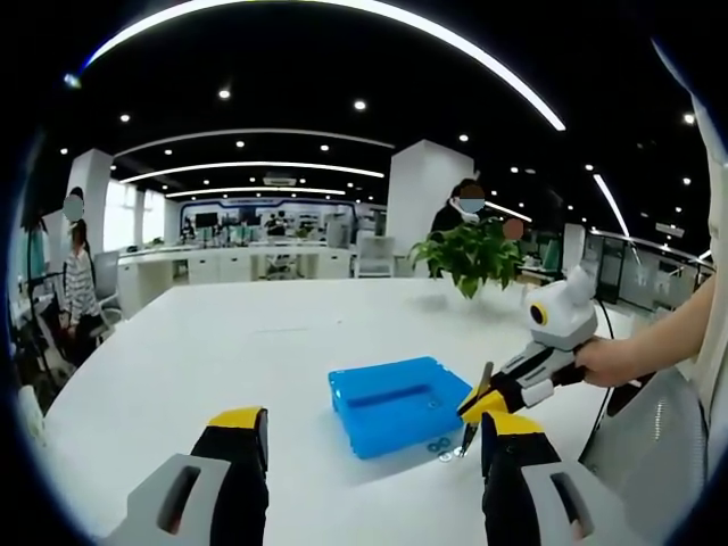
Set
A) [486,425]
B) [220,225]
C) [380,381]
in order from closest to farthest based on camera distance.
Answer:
[486,425] → [380,381] → [220,225]

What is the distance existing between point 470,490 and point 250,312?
681 millimetres

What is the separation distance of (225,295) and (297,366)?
1.916ft

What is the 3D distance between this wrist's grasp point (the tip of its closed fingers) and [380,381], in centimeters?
22.6

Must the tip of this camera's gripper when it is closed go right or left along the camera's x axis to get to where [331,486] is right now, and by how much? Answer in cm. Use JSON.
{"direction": "left", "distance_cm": 5.0}

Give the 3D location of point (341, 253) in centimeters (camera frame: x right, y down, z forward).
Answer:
(-43.5, -52.7, 284.2)

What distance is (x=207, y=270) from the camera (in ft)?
7.019

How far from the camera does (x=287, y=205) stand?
189.88 inches

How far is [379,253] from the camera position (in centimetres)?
304.6

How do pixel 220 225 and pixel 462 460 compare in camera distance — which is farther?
pixel 220 225

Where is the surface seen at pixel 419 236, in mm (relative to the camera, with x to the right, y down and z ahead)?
(572, -839, 3211)

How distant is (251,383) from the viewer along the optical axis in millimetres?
329

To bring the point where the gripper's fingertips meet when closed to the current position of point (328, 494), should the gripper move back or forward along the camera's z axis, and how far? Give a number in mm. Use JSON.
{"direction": "forward", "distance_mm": 56}

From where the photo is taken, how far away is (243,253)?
2.310 meters

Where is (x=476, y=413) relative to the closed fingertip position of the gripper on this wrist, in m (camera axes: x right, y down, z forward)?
(0.094, 0.057, 0.088)

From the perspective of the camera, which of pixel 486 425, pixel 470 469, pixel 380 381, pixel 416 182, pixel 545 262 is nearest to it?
pixel 486 425

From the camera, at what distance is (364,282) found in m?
1.154

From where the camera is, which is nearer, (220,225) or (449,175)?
(449,175)

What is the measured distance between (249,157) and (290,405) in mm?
5171

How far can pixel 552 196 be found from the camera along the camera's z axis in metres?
1.480

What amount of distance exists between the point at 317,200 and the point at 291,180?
789 mm

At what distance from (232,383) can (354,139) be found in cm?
404.2

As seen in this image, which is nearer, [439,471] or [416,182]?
[439,471]

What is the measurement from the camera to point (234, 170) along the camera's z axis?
415.1cm

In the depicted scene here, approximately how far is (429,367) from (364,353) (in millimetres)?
159

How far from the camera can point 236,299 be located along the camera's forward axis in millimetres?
735

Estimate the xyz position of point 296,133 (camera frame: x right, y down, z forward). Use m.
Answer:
(-1.322, -2.646, 3.065)
